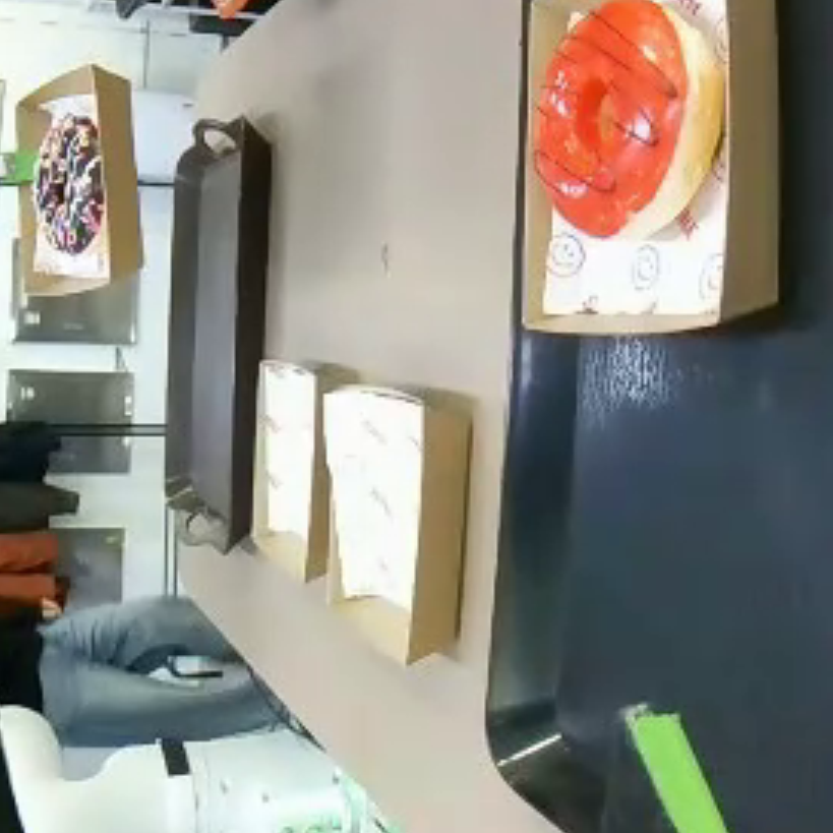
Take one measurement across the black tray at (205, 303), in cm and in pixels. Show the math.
Physical size ≈ 40.8 cm
Edge pixels: (208, 544), (224, 126)
Apparent size = sqrt((224 - 208)^2 + (544 - 126)^2) = 418 px
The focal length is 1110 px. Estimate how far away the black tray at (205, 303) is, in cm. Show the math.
Depth = focal length * physical size / apparent size = 1110 * 40.8 / 418 = 108.3 cm
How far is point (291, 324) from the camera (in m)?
0.872
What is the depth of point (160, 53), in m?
4.280
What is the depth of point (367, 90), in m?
0.728
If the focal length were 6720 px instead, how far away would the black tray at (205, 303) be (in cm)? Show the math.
Depth = focal length * physical size / apparent size = 6720 * 40.8 / 418 = 655.9 cm
